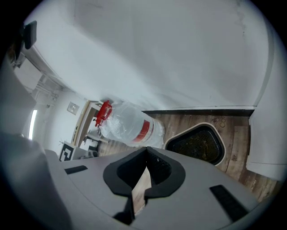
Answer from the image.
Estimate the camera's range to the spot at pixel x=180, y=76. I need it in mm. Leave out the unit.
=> 237
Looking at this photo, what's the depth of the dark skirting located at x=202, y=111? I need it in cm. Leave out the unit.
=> 35.2
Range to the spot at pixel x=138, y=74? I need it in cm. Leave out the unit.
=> 32.7
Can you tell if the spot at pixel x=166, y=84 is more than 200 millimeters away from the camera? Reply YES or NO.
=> YES
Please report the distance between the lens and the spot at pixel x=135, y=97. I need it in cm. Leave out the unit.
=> 58.9
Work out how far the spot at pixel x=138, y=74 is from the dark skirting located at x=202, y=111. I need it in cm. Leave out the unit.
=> 43.4
